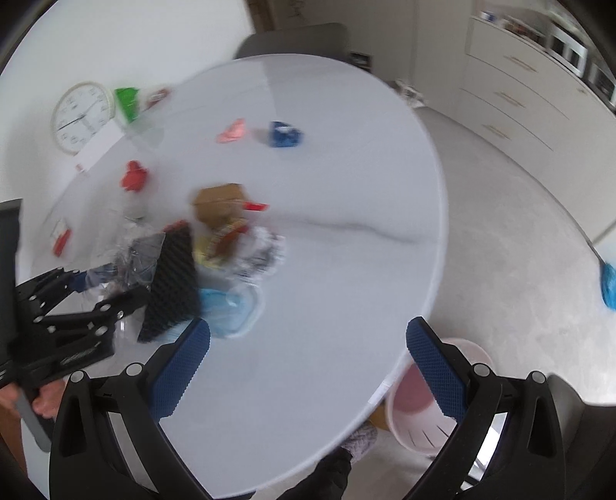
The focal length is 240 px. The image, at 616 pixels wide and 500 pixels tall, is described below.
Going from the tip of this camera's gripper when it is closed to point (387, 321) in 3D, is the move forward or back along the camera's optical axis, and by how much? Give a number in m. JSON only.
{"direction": "forward", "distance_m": 0.089}

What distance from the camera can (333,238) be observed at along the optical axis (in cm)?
26.6

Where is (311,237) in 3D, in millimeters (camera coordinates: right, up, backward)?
(5, 17, -270)

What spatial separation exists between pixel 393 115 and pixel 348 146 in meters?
0.130

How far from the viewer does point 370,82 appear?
1.389ft

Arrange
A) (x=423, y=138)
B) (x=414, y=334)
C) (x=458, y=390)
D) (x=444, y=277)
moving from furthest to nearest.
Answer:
(x=444, y=277), (x=423, y=138), (x=414, y=334), (x=458, y=390)

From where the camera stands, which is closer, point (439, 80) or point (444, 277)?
point (444, 277)

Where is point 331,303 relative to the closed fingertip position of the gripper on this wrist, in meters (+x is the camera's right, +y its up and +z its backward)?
(0.024, -0.014, -0.106)

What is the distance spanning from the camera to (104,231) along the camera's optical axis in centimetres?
34.5

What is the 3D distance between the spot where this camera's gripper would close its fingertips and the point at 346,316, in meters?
0.108

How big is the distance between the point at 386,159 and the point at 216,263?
0.264 meters

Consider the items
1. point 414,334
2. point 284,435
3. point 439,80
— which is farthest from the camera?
point 439,80

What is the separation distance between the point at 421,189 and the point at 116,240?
1.639 ft

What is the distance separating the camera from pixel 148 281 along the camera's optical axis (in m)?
0.217

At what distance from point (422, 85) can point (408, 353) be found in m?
1.962

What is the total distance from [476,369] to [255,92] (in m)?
0.612

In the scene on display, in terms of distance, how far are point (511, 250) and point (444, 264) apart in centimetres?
47.9

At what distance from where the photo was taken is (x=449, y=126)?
4.530 feet

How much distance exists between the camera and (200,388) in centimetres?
21.1

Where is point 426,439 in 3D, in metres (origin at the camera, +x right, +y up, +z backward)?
(0.267, -0.417, -0.353)

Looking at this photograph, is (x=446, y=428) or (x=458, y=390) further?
(x=446, y=428)

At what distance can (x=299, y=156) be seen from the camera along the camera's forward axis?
332mm

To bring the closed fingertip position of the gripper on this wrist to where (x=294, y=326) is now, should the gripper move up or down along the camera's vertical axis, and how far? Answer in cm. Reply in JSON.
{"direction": "down", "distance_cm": 3.8}

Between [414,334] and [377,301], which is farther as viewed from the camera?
[377,301]

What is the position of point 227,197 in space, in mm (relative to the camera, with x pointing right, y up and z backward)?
(-91, 64, -258)

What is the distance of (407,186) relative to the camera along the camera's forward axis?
0.283 metres

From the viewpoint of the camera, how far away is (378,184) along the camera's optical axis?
0.290 meters
